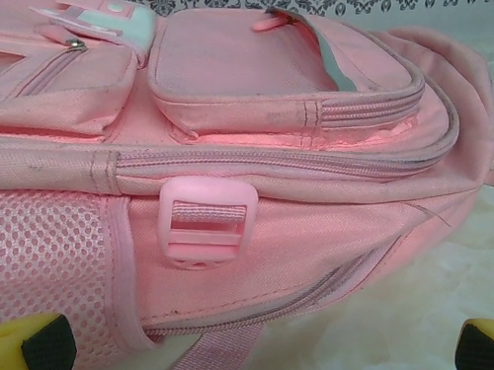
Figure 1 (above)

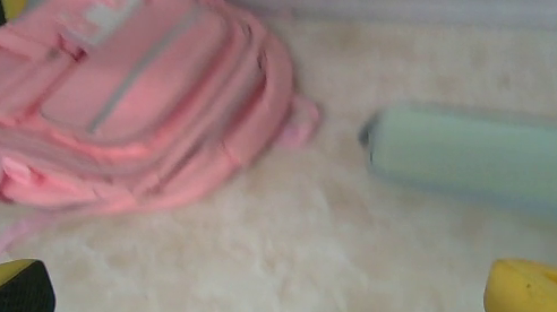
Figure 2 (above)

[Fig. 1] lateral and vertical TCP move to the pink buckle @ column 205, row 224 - left 21 mm, up 0 mm
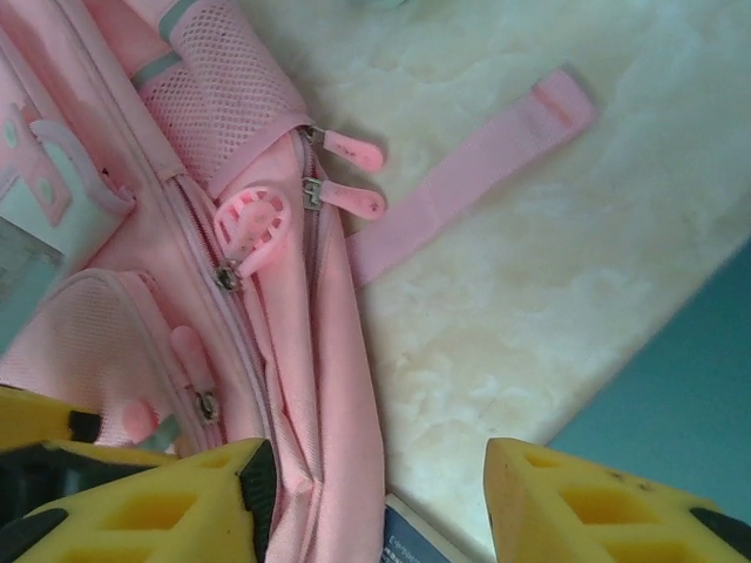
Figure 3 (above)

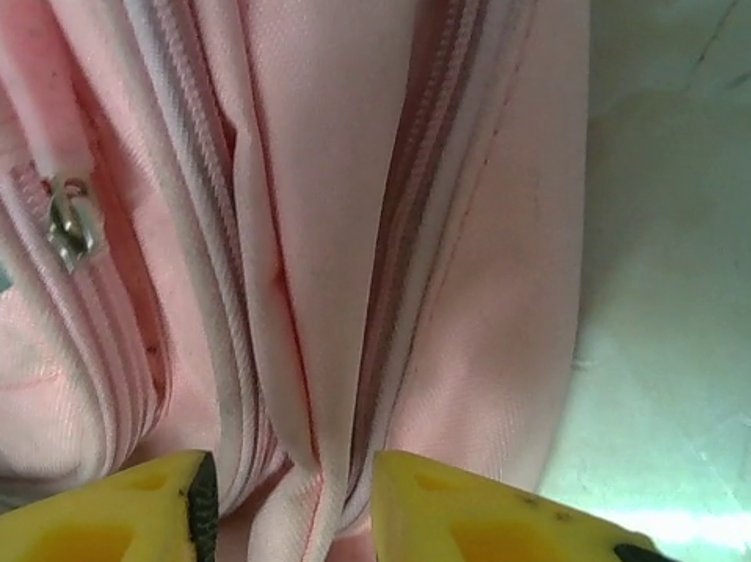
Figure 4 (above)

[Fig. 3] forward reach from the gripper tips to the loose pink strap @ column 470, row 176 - 128 mm
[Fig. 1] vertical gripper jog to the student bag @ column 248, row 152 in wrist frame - up 19 mm
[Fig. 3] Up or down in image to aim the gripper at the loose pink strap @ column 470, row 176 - up
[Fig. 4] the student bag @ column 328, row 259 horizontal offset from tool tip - right 6 mm
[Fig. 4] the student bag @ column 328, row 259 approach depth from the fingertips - 24 mm
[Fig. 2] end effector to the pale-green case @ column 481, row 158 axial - 275 mm
